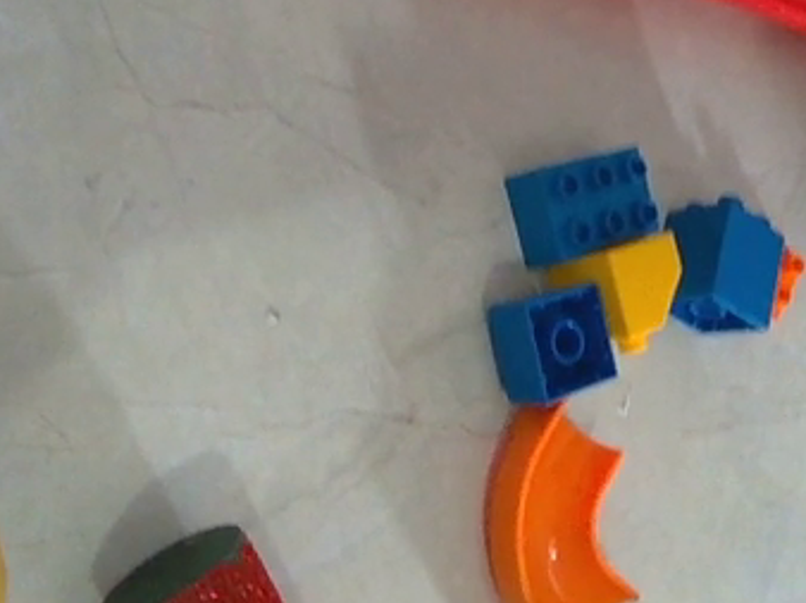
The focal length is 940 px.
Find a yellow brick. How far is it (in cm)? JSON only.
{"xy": [628, 284], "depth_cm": 30.2}
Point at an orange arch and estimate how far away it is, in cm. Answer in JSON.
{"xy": [556, 535], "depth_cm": 29.0}
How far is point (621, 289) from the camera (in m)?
0.300
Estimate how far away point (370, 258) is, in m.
0.285
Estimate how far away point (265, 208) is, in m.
0.268
